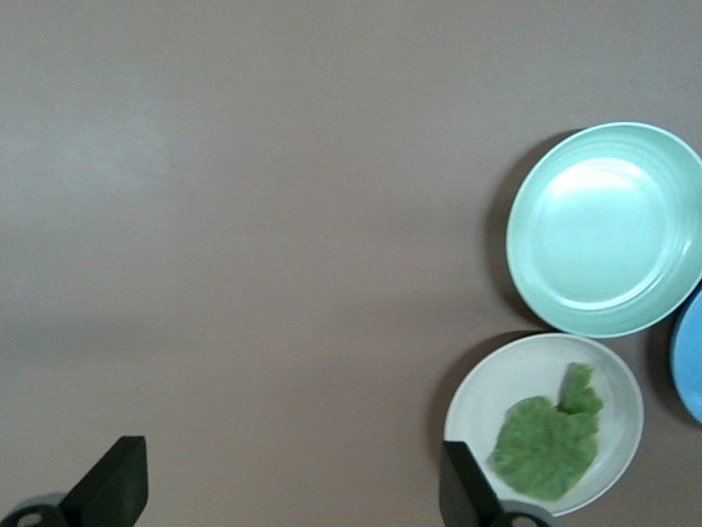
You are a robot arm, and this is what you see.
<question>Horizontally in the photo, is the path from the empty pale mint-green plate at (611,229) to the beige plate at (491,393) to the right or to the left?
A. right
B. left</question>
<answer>B</answer>
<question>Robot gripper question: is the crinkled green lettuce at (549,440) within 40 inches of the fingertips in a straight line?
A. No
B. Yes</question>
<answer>B</answer>
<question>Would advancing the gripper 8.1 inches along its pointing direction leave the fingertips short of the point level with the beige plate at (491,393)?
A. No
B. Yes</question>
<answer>B</answer>
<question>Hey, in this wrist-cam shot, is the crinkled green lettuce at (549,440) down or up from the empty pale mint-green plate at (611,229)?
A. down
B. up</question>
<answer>A</answer>
